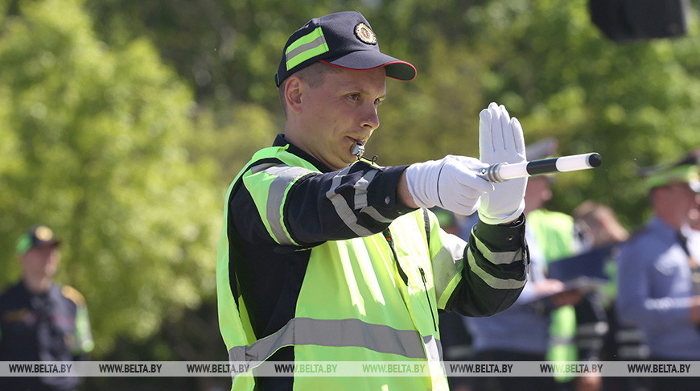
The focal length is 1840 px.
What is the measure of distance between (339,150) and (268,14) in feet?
152

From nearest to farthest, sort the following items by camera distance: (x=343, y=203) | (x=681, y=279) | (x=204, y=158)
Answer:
(x=343, y=203) < (x=681, y=279) < (x=204, y=158)

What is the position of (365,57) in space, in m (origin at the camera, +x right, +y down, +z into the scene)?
(0.05, -0.41, 5.51)

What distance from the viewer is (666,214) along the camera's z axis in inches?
547

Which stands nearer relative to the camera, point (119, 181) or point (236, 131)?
point (119, 181)

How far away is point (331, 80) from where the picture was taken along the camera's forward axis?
5.61 m

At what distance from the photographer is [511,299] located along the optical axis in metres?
5.95

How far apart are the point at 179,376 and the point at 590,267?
25.6m

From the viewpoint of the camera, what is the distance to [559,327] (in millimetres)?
14195

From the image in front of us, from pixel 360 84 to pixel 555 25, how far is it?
34.2 meters

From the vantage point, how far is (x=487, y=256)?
18.5 feet

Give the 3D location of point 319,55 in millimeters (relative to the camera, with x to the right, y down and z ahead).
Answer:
(-94, -427, 5574)

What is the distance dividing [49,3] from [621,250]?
15.1 meters

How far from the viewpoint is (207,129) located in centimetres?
3784

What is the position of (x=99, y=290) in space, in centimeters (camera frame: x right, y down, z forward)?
(-354, 135, 2591)

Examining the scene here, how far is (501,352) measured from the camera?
1395cm

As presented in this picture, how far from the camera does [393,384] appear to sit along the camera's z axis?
5.21 m

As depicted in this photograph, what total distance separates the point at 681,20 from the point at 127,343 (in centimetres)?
2863

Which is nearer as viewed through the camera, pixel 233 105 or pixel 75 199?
pixel 75 199

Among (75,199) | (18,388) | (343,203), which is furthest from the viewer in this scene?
(75,199)

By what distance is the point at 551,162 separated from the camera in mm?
4320

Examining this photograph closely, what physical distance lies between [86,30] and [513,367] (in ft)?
50.3

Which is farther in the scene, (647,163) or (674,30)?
(647,163)
